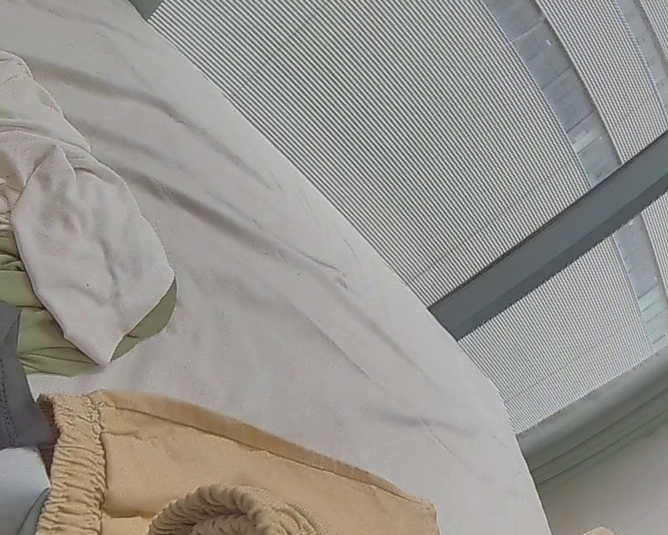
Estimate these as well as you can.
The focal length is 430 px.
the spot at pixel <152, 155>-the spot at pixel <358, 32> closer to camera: the spot at pixel <152, 155>
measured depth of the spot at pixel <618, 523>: 1483 mm
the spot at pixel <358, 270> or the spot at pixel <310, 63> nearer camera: the spot at pixel <358, 270>
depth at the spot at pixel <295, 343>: 481 mm
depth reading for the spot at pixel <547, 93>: 1224 mm
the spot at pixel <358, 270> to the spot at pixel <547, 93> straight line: 861 mm
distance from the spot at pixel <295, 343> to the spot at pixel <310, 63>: 911 mm
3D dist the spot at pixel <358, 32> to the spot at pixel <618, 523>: 2092 mm
